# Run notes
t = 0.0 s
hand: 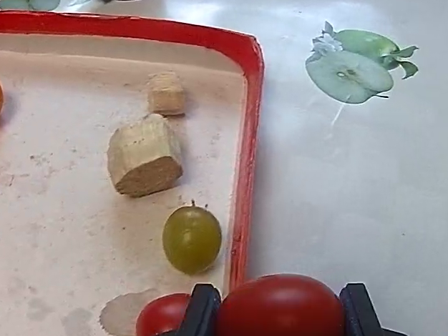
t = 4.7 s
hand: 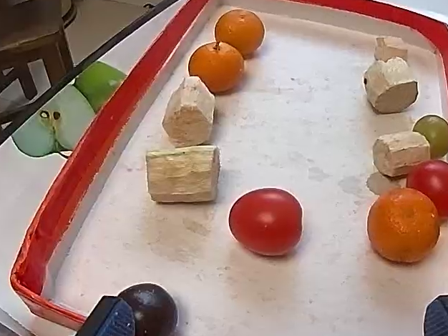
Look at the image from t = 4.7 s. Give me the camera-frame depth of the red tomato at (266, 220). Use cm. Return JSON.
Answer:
{"result_cm": 20}
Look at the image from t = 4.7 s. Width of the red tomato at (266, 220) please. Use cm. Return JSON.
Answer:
{"result_cm": 3}
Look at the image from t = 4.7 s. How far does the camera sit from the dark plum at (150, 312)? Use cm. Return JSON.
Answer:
{"result_cm": 17}
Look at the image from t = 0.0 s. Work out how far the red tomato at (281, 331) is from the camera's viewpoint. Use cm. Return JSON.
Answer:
{"result_cm": 10}
